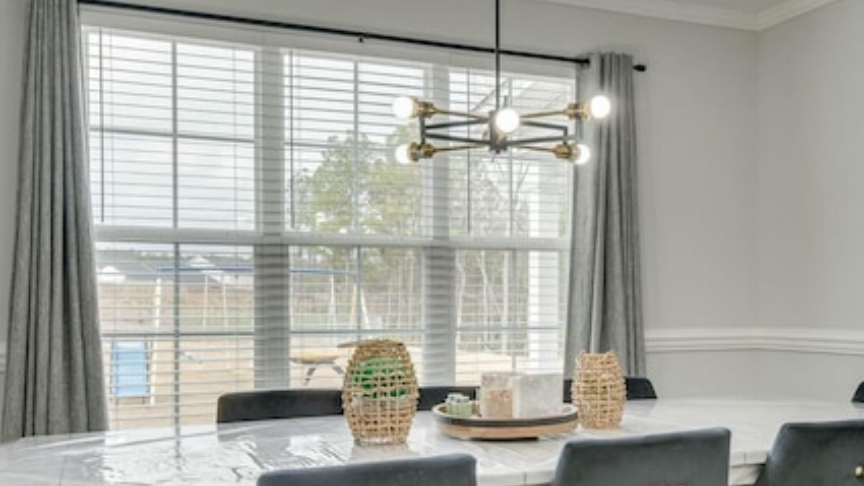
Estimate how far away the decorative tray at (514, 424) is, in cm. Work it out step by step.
Endpoints: (436, 423), (578, 423)
Actual span ≈ 37.9 cm
Span in pixels = 578 - 436 = 142 px
Focal length ≈ 910 px
Depth = focal length · actual span / span in pixels = 910 · 37.9 / 142 = 242.9 cm
